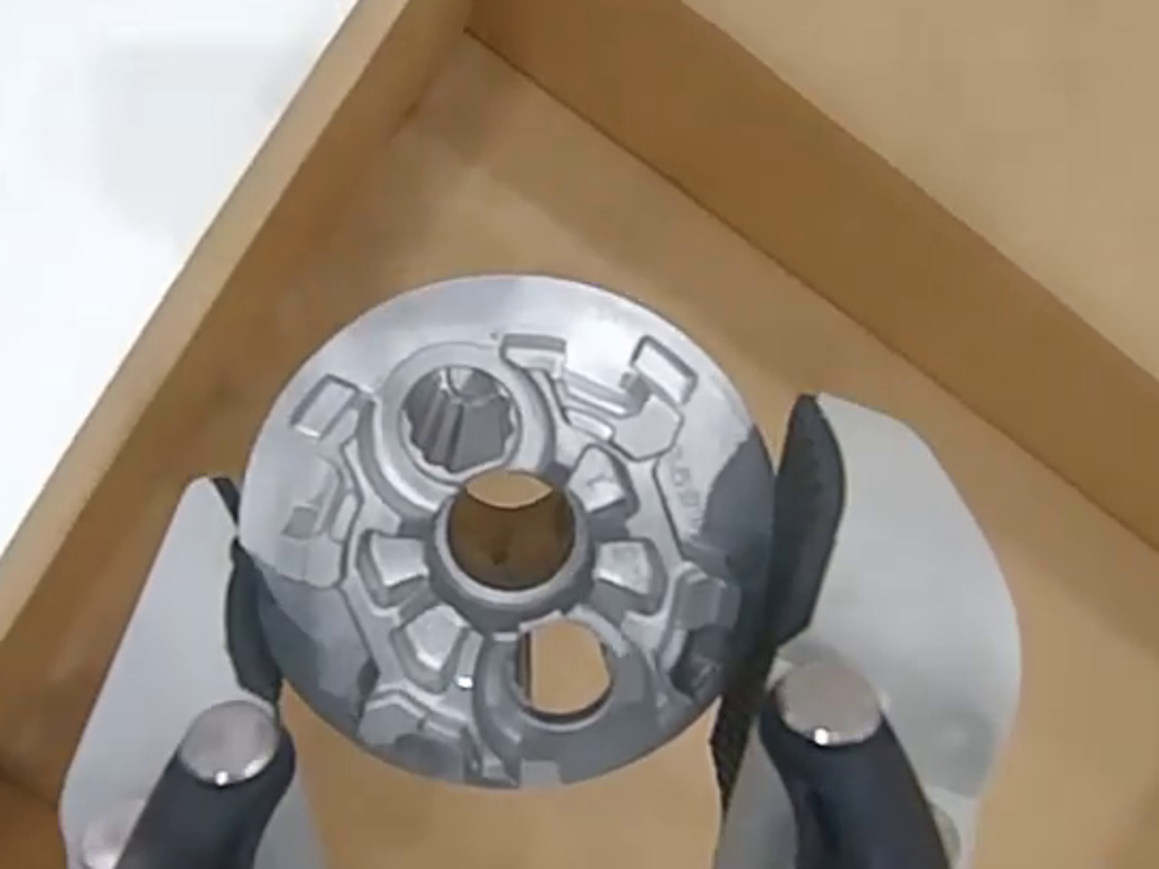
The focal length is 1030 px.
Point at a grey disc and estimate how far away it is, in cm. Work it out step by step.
Pixel: (477, 462)
Edge pixels: (471, 783), (535, 277)
Apparent size = √((535 - 471)² + (783 - 277)²) = 510 px
True size ≈ 5.7 cm
Distance = focal length × true size / apparent size = 1030 × 5.7 / 510 = 11.5 cm
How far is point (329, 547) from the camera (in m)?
0.11
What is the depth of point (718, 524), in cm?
11.3
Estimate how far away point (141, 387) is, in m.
0.17
